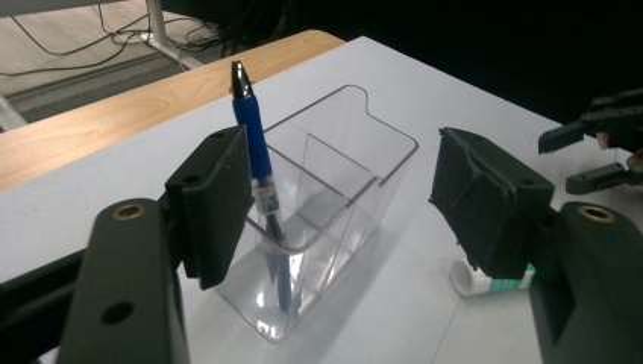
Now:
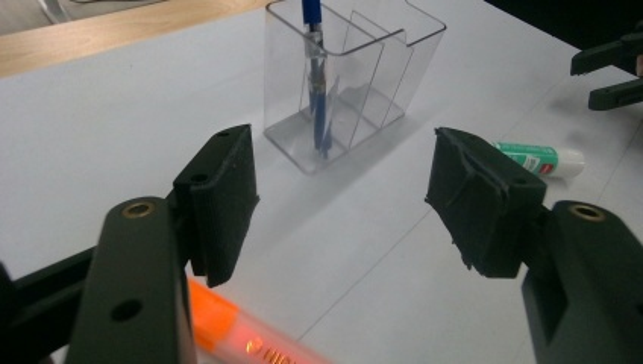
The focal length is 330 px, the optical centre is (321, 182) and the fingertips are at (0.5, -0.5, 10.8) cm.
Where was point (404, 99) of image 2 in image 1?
[379, 207]
